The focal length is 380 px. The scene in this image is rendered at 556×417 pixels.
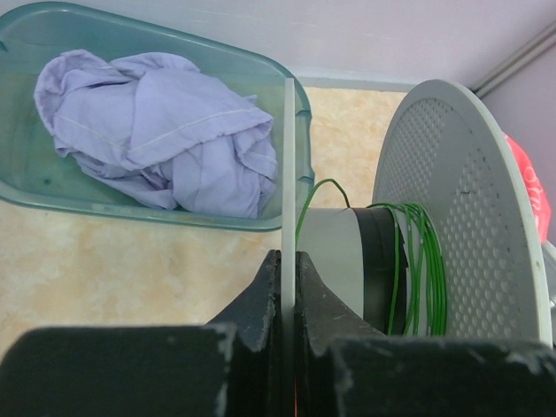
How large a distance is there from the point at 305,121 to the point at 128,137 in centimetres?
22.3

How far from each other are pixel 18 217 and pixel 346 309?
0.449 meters

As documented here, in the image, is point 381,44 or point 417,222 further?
point 381,44

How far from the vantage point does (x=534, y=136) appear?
75.2cm

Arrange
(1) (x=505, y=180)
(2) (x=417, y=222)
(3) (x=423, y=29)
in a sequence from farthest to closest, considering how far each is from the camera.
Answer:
(3) (x=423, y=29) > (2) (x=417, y=222) > (1) (x=505, y=180)

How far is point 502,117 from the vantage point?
0.811 meters

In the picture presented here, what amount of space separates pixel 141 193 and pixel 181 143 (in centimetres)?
7.2

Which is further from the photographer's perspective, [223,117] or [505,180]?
[223,117]

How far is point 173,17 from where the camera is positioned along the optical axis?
0.502m

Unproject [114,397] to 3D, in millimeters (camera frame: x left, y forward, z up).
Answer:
(13, 31, -15)

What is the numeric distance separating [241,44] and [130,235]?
1.067 feet

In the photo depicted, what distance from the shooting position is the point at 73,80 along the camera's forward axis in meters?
0.430

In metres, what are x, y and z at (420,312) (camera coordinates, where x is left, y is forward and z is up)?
(-0.054, 0.142, -0.040)

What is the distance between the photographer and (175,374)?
0.104 ft

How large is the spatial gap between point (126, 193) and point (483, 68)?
743mm

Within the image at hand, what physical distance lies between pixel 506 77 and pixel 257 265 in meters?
0.676

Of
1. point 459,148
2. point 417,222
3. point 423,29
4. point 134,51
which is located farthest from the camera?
point 423,29

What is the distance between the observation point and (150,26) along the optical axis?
472 millimetres

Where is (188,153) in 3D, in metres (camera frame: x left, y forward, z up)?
(0.102, 0.440, 0.063)

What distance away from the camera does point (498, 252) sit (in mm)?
107

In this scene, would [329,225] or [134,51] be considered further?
[134,51]

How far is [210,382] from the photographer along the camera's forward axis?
3.1cm

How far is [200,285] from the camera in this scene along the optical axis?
46.7 cm
